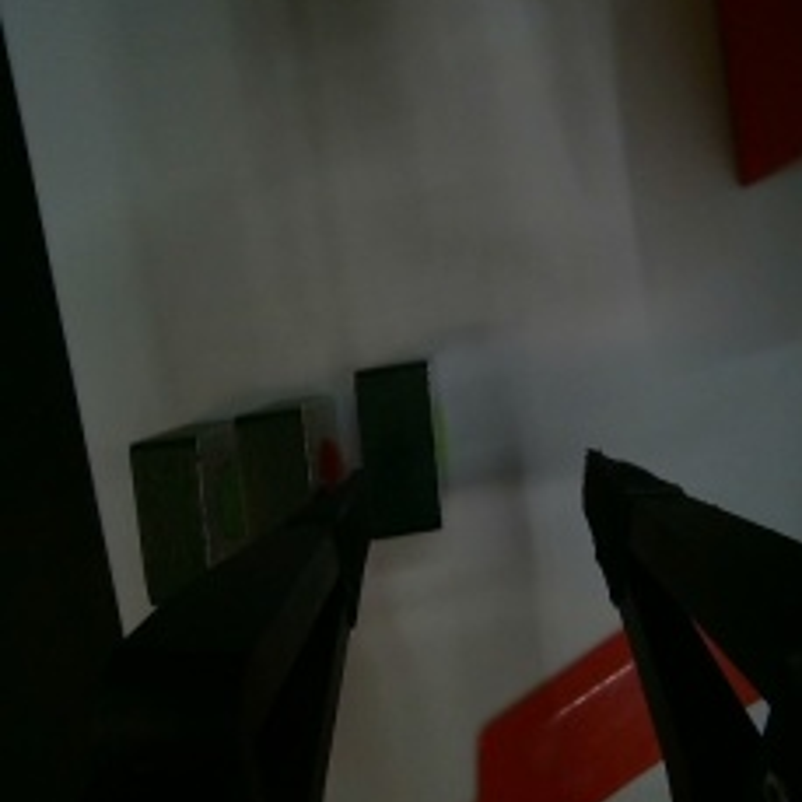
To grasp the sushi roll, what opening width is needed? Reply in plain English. A gripper closing on the sushi roll needs an opening of about 0.021 meters.
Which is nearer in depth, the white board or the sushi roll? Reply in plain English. Depth-wise, of the white board and the sushi roll, the nearer is the sushi roll.
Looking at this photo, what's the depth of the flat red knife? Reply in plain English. In this image, the depth of the flat red knife is roughly 0.202 meters.
